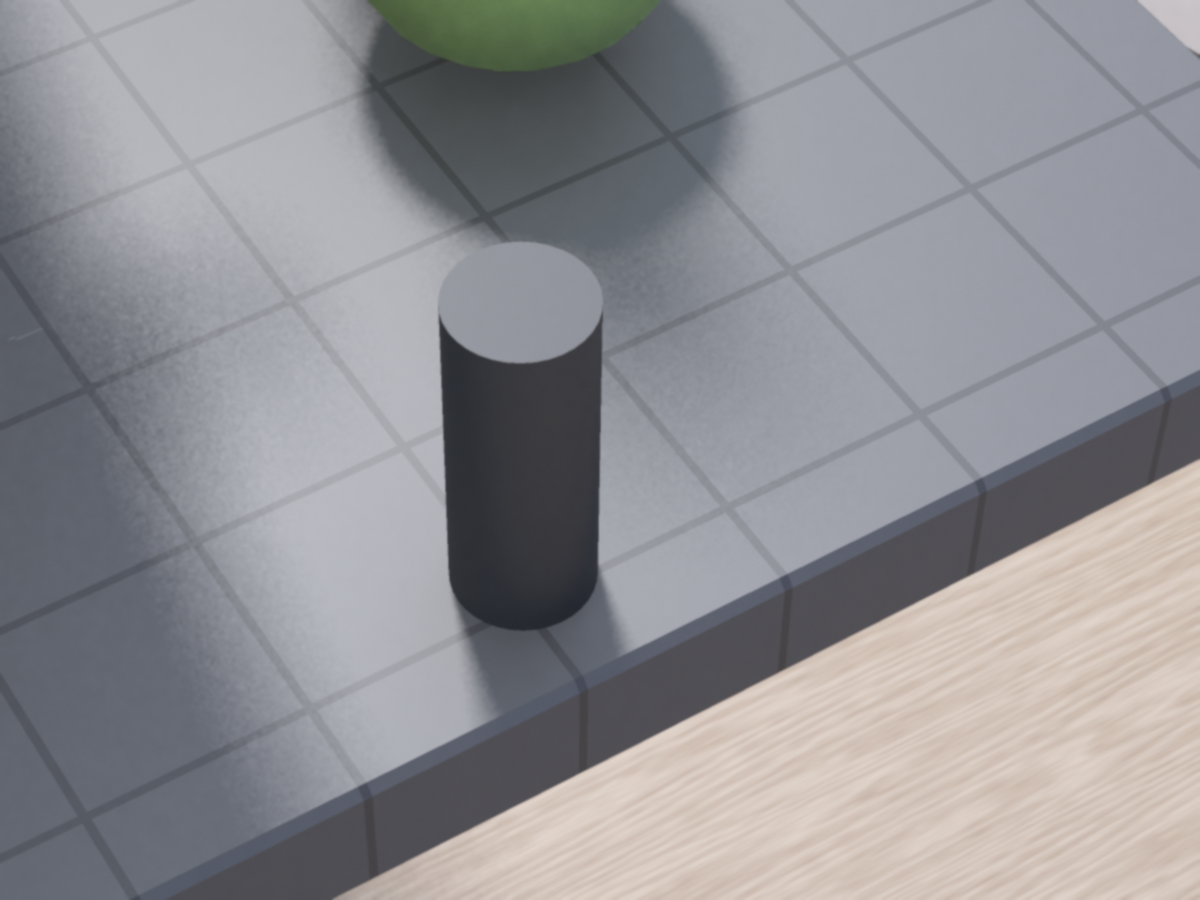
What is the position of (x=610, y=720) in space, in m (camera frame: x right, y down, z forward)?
(0.002, 0.050, 0.609)

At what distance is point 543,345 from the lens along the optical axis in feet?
1.800

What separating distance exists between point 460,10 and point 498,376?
13.5cm

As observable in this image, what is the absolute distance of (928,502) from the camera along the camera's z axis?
624mm

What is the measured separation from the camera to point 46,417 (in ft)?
2.083

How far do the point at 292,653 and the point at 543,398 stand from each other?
0.261 feet

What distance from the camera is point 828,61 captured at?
0.703 metres

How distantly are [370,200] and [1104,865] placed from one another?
80.9 centimetres

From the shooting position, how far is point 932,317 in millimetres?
655

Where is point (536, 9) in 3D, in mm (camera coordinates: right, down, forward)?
(-13, -89, 658)

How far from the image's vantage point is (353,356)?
646 mm

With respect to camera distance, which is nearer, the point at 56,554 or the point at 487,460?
the point at 487,460

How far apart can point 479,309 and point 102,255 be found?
13.7cm

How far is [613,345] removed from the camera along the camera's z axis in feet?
2.129

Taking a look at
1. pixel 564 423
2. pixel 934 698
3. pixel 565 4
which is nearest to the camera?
pixel 564 423

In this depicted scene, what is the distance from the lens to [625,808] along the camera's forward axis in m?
1.419

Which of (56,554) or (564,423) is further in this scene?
(56,554)

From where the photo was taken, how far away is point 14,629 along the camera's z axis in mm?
602

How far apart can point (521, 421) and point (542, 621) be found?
5.7 cm

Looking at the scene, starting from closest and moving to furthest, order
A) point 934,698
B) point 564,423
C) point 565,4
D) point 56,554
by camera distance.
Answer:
point 564,423 → point 56,554 → point 565,4 → point 934,698

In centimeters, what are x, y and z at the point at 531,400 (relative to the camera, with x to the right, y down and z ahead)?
(-1.2, -0.8, 55.4)

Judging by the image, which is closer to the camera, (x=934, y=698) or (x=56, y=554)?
(x=56, y=554)

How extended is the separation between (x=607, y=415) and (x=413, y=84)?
0.333 ft
